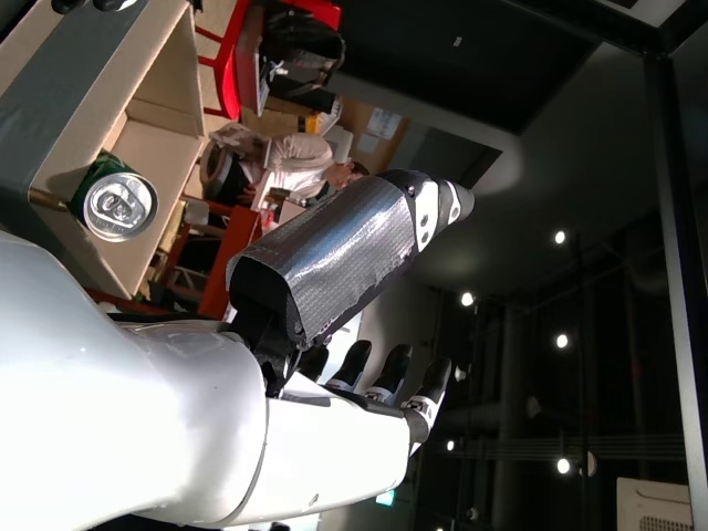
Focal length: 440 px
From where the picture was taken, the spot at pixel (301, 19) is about 1.71 meters away.
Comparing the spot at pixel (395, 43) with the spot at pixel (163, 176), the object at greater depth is the spot at pixel (395, 43).
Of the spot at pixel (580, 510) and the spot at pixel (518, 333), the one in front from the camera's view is the spot at pixel (580, 510).
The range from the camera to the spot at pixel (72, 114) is 0.30 meters.
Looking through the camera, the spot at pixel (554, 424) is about 4.51 meters away.
